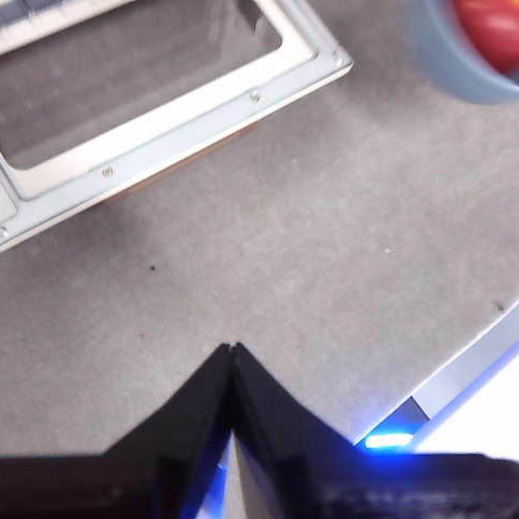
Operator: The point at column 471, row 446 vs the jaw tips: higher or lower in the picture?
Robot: Lower.
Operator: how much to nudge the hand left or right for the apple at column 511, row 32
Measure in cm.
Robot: 17.2 cm right.
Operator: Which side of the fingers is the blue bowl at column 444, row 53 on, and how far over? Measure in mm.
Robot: 126 mm right.
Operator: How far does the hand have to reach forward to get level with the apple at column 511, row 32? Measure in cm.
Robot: 22.8 cm.
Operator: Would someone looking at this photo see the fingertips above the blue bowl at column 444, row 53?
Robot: No.
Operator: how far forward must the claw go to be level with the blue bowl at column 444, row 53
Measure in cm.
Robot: 21.3 cm.
